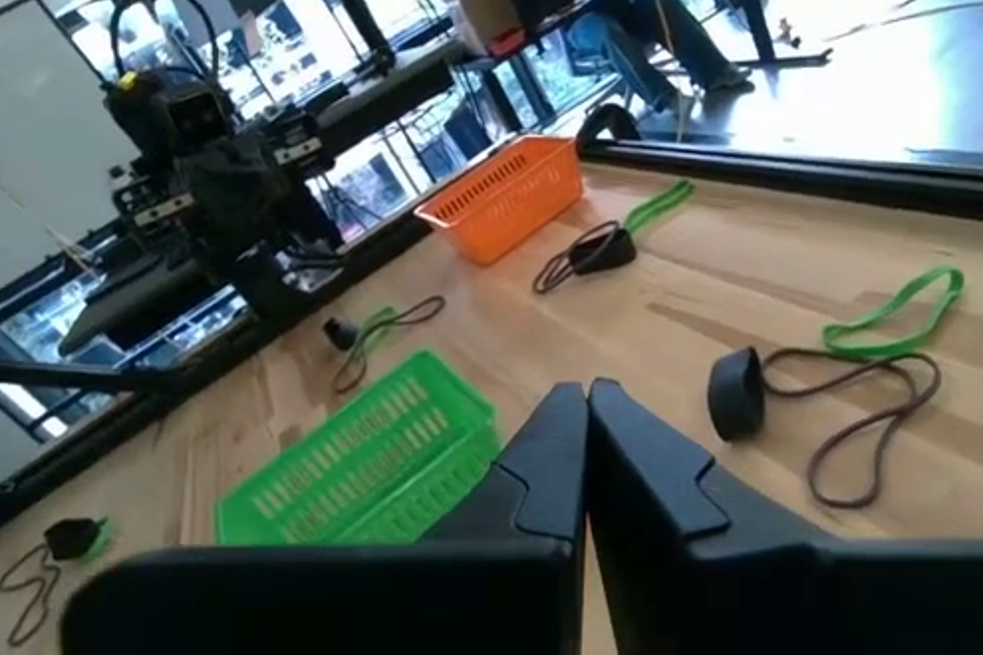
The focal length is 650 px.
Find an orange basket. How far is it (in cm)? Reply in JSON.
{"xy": [513, 191], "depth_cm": 59.3}
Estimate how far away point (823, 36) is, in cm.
309.2
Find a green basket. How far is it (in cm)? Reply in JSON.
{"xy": [372, 477], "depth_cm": 39.7}
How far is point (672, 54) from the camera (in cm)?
303.0
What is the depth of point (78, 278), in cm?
285.6
